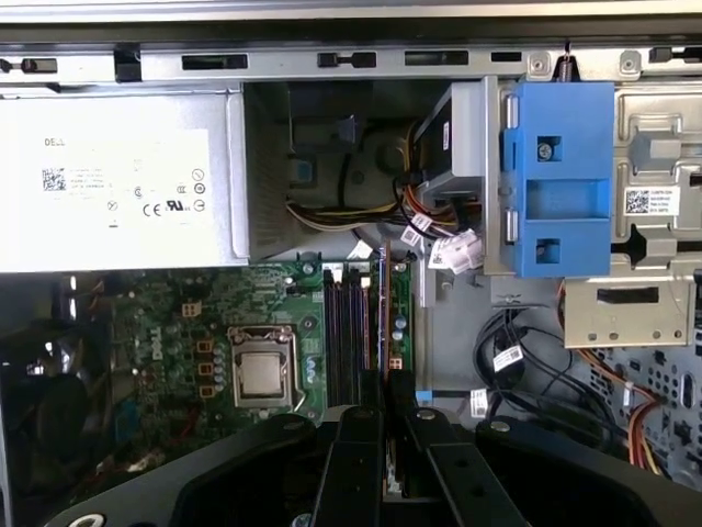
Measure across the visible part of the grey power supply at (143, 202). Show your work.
Physical span ≈ 7.6 cm
Edge pixels: (140, 94), (146, 267)
Span in pixels = sqrt((146 - 140)^2 + (267 - 94)^2) = 173 px
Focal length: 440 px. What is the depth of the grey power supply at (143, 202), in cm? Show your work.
Distance from the camera = focal length * physical span / span in pixels = 440 * 7.6 / 173 = 19.3 cm
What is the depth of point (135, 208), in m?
0.193
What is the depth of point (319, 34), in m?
0.175
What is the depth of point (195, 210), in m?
0.194
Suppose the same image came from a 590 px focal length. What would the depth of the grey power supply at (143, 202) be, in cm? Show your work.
Distance from the camera = focal length * physical span / span in pixels = 590 * 7.6 / 173 = 25.9 cm
